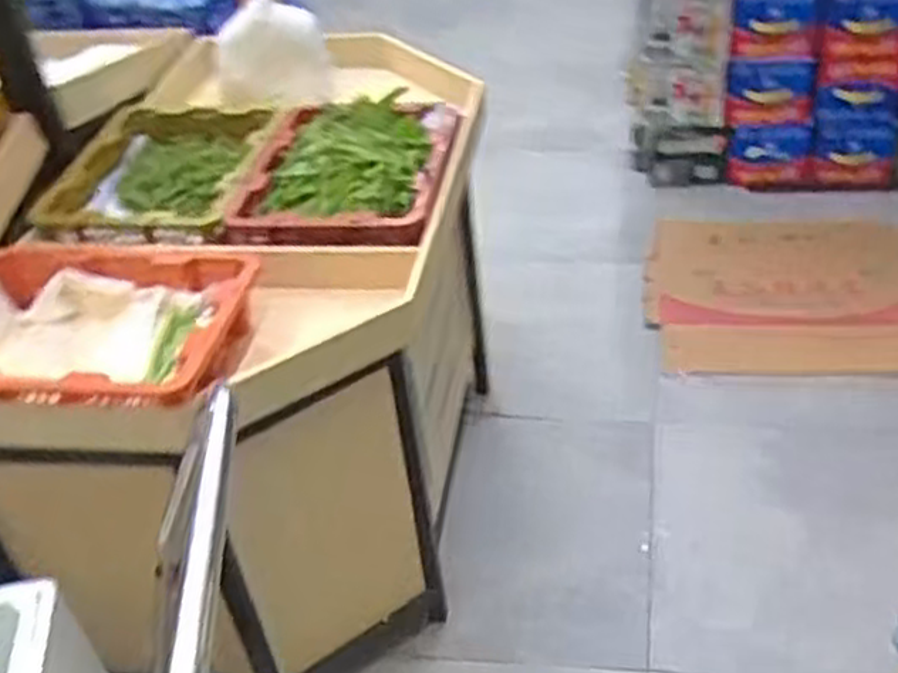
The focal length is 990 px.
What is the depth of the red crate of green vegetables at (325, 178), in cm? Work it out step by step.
Endpoints: (220, 237), (457, 112)
Actual size ≈ 40.5 cm
Size in pixels = √((457 − 220)² + (237 − 112)²) = 268 px
Distance from the camera = focal length × actual size / size in pixels = 990 × 40.5 / 268 = 149.6 cm
